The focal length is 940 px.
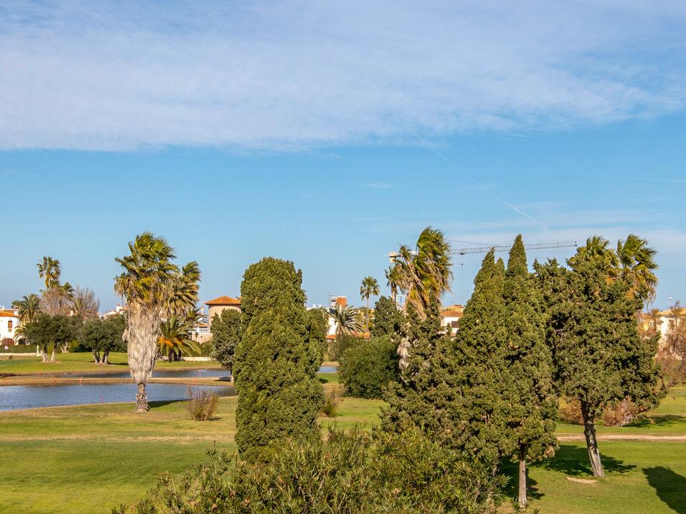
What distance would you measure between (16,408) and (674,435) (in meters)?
39.3

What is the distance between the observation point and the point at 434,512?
9478 millimetres

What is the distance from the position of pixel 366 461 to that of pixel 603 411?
28761mm

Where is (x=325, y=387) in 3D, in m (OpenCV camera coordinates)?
(-1.32, 9.47, 67.34)

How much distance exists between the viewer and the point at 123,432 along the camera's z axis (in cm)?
4653

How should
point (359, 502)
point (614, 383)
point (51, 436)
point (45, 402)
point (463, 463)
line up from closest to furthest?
point (359, 502) < point (463, 463) < point (614, 383) < point (51, 436) < point (45, 402)

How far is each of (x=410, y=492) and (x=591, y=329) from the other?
22.6m

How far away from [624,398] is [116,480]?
19.0 meters

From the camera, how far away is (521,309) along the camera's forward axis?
28824 millimetres

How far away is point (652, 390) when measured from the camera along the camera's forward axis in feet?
112

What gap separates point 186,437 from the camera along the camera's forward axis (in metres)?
44.6

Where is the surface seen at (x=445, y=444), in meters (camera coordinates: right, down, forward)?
(2.64, 4.94, 24.93)

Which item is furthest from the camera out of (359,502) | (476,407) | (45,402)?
(45,402)

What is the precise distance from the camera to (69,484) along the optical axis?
99.9 feet

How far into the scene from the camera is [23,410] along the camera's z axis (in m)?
57.0

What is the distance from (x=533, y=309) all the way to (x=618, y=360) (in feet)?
18.7

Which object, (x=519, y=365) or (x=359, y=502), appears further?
(x=519, y=365)

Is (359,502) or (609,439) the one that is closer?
(359,502)

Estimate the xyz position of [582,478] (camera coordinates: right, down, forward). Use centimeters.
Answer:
(866, 816, 3538)

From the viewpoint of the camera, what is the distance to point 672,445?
45294 millimetres

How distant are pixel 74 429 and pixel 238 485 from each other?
137ft

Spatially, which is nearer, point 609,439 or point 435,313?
point 435,313

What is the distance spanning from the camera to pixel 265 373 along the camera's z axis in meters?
25.4
